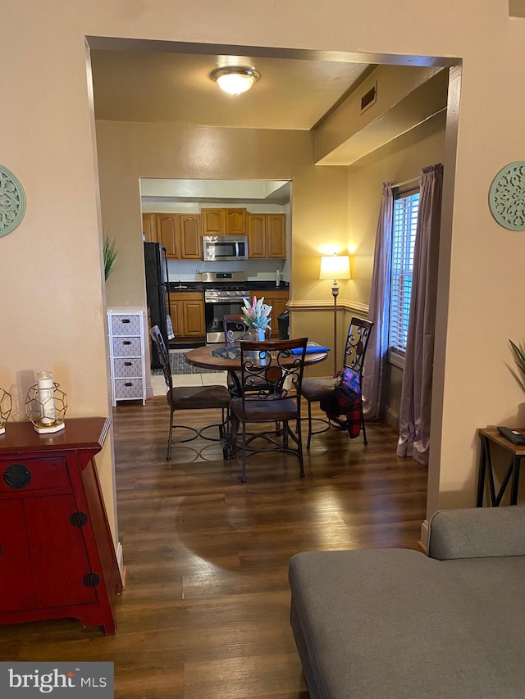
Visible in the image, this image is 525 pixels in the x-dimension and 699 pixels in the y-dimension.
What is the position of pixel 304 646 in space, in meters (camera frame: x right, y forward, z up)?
(0.13, 1.59, -0.95)

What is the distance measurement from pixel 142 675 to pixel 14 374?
125cm

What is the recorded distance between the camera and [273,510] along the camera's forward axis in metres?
2.97

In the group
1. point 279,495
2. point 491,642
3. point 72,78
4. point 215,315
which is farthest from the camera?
point 215,315

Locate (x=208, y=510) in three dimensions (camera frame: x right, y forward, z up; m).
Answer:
(-0.32, 2.96, -0.96)

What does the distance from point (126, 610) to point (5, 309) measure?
136 centimetres

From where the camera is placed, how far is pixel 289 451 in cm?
353

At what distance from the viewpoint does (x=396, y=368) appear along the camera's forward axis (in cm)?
433

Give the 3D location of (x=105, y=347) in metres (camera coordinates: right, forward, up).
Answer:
(-0.67, 2.13, 0.01)

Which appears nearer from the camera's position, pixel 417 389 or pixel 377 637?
pixel 377 637

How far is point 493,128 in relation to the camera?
7.27 ft

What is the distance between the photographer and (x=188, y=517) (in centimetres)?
288

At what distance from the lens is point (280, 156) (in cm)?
516

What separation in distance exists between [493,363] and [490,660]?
1429mm

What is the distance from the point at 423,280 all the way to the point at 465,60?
1.57 meters

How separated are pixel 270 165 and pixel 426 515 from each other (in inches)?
149

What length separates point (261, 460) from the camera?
3.74 metres

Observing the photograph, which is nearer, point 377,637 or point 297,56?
point 377,637

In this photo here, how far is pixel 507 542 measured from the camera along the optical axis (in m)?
1.78

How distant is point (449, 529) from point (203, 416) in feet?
10.4

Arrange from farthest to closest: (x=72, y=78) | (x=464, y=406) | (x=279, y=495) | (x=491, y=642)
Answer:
(x=279, y=495)
(x=464, y=406)
(x=72, y=78)
(x=491, y=642)

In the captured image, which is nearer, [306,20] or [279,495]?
[306,20]

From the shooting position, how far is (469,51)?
2135 millimetres
